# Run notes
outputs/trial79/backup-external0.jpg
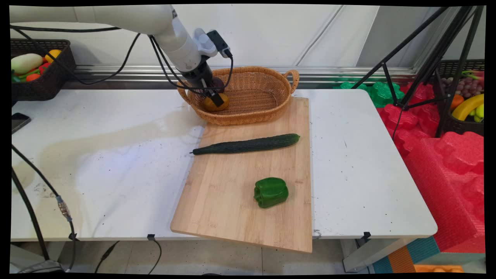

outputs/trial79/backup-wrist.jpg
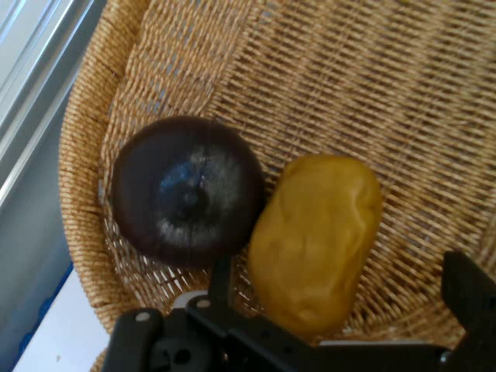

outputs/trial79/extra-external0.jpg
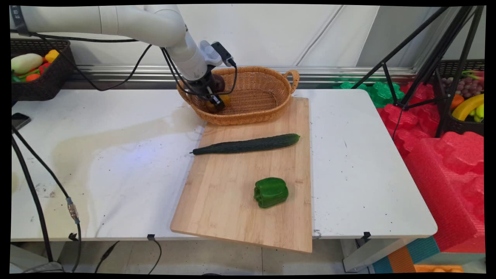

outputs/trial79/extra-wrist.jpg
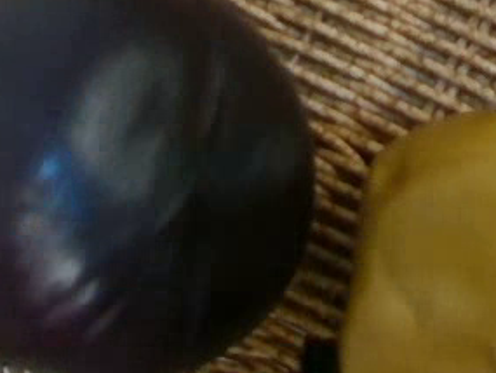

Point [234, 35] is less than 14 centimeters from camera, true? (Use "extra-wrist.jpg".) no
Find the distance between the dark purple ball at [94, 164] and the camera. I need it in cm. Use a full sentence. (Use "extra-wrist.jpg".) Measured from the camera, the dark purple ball at [94, 164] is 16.9 centimeters away.
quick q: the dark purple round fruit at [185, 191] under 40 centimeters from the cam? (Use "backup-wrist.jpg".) yes
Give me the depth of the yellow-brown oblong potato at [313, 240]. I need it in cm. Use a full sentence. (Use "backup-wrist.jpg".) The yellow-brown oblong potato at [313, 240] is at a depth of 22.1 centimeters.
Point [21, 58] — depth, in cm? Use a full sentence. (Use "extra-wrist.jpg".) From where the picture was taken, point [21, 58] is about 17.2 centimeters away.
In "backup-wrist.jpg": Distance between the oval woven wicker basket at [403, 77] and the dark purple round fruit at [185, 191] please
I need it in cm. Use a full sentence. Going straight from the oval woven wicker basket at [403, 77] to the dark purple round fruit at [185, 191] covers 14.0 centimeters.
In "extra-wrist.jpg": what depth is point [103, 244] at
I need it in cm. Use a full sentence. From the look of it, point [103, 244] is 17.2 centimeters from the camera.
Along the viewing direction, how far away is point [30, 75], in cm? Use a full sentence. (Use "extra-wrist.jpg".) The camera is separated from point [30, 75] by 17.1 centimeters.
